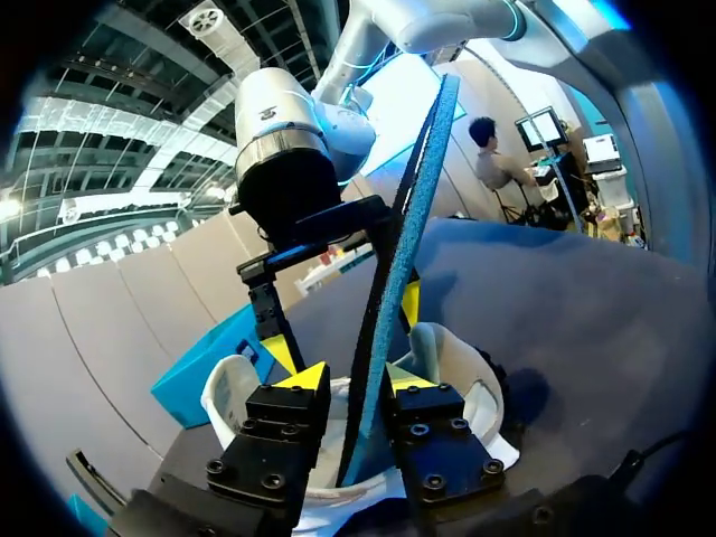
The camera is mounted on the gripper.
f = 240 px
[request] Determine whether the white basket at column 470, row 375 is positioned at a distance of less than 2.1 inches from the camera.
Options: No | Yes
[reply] No
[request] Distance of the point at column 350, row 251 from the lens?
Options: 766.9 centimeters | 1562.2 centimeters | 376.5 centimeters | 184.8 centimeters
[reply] 184.8 centimeters
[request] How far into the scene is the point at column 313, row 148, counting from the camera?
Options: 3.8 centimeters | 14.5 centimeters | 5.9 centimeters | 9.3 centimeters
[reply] 14.5 centimeters
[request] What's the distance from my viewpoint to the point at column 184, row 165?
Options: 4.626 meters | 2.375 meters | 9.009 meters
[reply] 4.626 meters
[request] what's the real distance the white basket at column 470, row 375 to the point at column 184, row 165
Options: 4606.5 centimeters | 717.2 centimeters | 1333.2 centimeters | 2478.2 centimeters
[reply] 717.2 centimeters
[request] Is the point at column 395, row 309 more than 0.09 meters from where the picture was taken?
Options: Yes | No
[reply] No
